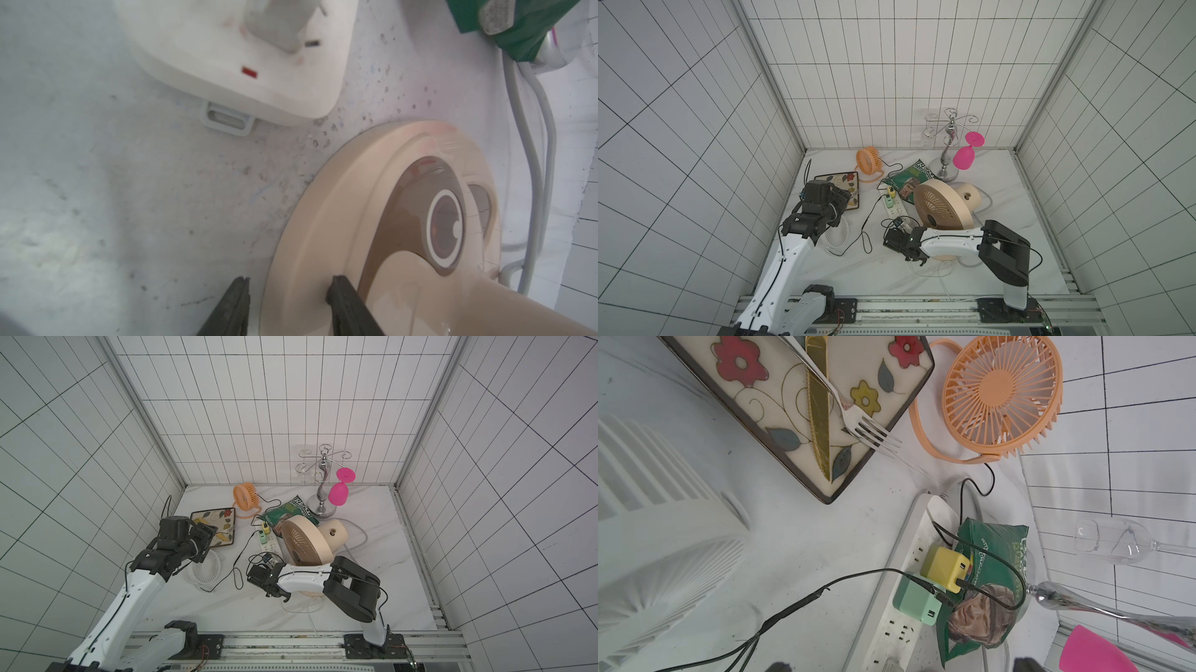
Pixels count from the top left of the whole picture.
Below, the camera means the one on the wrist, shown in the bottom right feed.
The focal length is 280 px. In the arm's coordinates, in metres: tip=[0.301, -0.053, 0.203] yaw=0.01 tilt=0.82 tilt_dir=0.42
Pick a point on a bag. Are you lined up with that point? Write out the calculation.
Bag: pixel (1000, 541)
Where the gripper would land, going straight down: (720, 547)
Gap right in the image ≈ 0.309 m
Gap up in the image ≈ -0.041 m, ignoring height (the point only appears above the landing spot because of the viewpoint)
Image right, in the arm's axes = (cos(yaw), sin(yaw)) = (cos(0.01), sin(0.01)) = (1.000, 0.010)
Image up, in the arm's axes = (-sin(yaw), cos(yaw)) = (-0.010, 1.000)
Move = gap right × image right + gap up × image up = 0.309 × (1.000, 0.010) + (-0.041) × (-0.010, 1.000) = (0.309, -0.038) m
Target = tip + move = (0.301, -0.053) + (0.309, -0.038) = (0.610, -0.091) m
Distance to move = √(0.309² + (-0.038)²) = 0.311 m
Lined up (within 0.02 m)? 0.311 ≥ 0.02, so no
